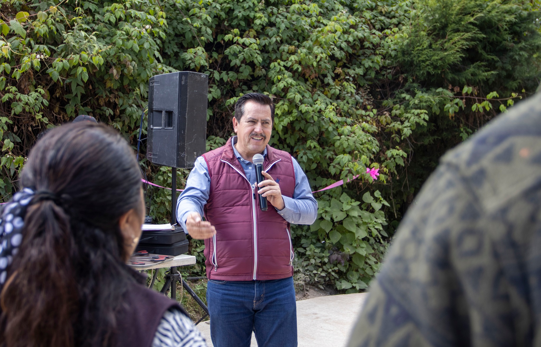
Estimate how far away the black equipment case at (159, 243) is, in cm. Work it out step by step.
Endpoints: (138, 242), (188, 241)
Real size ≈ 36.1 cm
Apparent size = √((188 - 138)² + (242 - 241)²) = 50 px
Focal length ≈ 440 px
Depth = focal length × real size / apparent size = 440 × 36.1 / 50 = 317.7 cm
